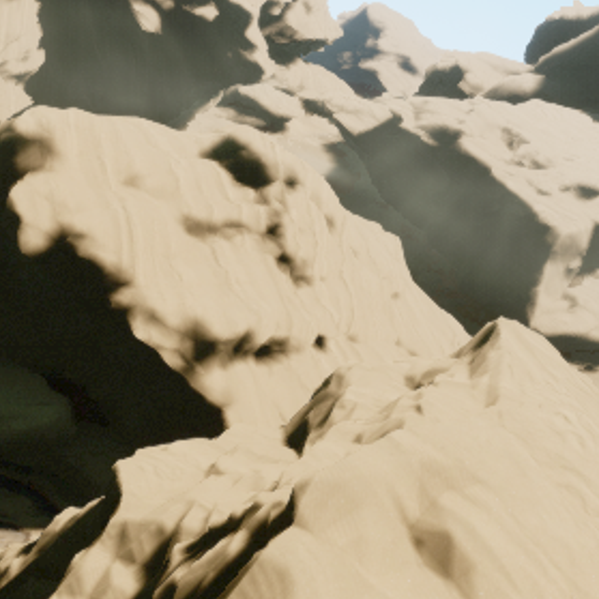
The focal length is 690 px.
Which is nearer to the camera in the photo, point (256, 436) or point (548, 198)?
point (256, 436)

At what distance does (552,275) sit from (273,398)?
1220 inches

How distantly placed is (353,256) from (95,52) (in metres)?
35.8

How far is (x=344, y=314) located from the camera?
96.0ft

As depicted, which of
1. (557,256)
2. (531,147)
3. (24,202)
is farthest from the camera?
(531,147)

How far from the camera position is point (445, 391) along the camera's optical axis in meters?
14.8

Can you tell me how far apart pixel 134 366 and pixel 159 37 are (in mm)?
41748

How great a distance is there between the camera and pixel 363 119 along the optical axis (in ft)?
212

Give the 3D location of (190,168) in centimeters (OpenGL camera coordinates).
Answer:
(-399, 502, -2600)

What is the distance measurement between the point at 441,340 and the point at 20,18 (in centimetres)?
3812

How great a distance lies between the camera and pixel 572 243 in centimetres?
4950

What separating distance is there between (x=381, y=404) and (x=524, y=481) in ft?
20.5

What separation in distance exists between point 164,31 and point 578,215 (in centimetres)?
3659

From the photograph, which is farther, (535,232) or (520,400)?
(535,232)

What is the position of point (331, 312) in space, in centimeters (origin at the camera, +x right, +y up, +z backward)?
(143, -41, -2825)

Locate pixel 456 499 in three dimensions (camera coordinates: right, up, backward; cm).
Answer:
(222, -274, -963)

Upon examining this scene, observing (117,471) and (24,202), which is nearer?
(117,471)

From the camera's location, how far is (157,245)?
954 inches

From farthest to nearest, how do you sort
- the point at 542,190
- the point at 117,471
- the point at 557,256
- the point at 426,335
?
1. the point at 542,190
2. the point at 557,256
3. the point at 426,335
4. the point at 117,471

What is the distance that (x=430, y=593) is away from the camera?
8.78 metres

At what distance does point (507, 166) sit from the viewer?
5519 cm

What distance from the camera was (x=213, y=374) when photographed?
77.5 ft

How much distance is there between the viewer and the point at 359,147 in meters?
64.7
